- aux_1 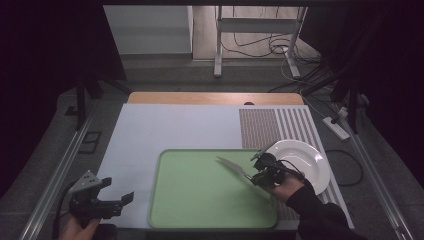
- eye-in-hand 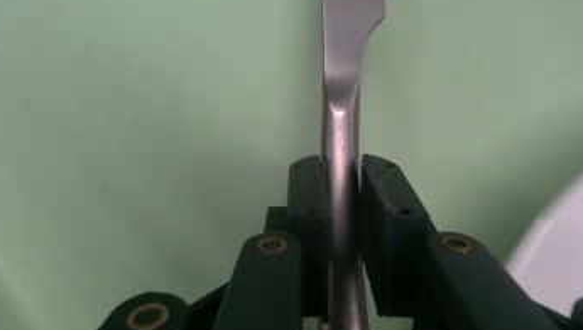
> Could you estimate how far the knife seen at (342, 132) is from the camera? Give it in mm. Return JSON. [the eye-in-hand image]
{"result_mm": 100}
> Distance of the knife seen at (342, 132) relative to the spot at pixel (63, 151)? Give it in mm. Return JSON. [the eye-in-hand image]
{"result_mm": 121}
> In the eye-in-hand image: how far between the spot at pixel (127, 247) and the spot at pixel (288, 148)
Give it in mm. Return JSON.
{"result_mm": 75}
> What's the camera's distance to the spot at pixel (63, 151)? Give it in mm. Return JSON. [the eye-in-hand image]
{"result_mm": 155}
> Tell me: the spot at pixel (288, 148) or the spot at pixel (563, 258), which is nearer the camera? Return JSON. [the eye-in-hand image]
{"result": "spot at pixel (563, 258)"}
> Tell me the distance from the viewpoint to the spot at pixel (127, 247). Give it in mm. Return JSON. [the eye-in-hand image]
{"result_mm": 148}
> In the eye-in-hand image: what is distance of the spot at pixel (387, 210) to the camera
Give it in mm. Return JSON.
{"result_mm": 74}
